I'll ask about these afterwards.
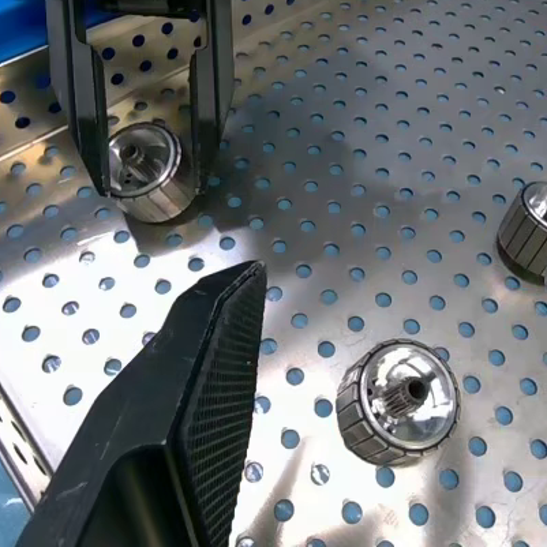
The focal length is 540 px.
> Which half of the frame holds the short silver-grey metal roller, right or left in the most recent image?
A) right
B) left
A) right
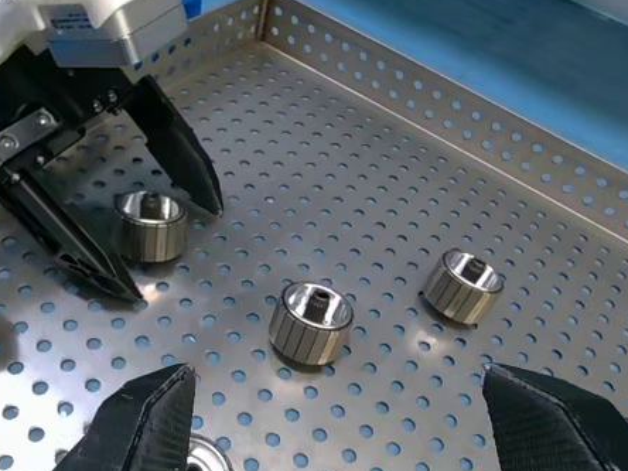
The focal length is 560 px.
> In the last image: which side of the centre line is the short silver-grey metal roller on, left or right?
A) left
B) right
A) left
